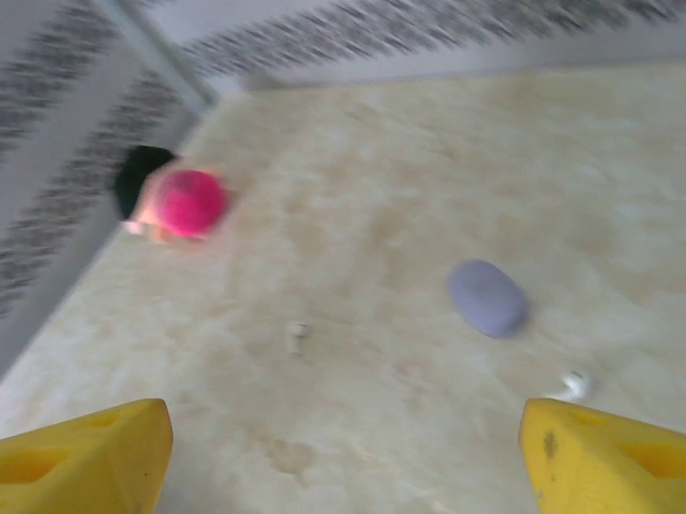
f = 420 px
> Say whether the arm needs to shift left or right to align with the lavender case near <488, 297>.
right
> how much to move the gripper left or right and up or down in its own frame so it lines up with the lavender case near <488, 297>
right: 9.8 cm; down: 8.0 cm
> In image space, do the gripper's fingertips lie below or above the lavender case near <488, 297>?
below
